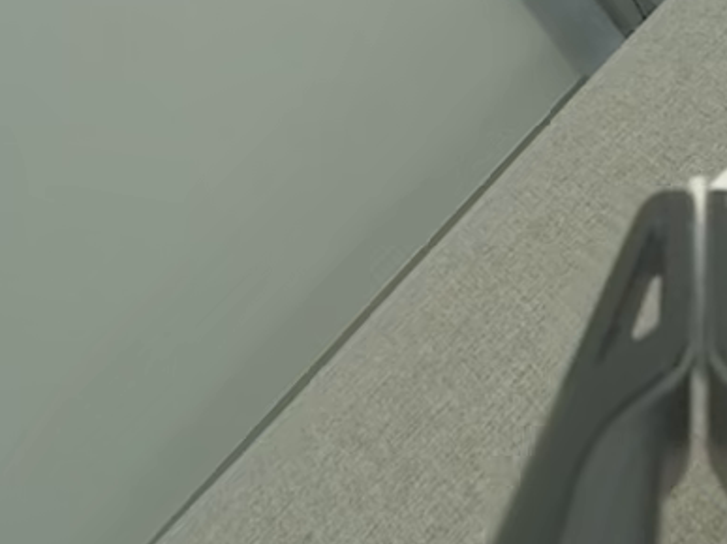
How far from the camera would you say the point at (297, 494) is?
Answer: approximately 11.9 in
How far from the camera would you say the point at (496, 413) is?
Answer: approximately 10.4 in
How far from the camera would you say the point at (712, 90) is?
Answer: approximately 10.7 in
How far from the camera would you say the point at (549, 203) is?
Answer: approximately 11.5 in
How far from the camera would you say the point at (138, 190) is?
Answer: approximately 22.0 in
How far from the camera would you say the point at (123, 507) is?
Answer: approximately 26.9 in
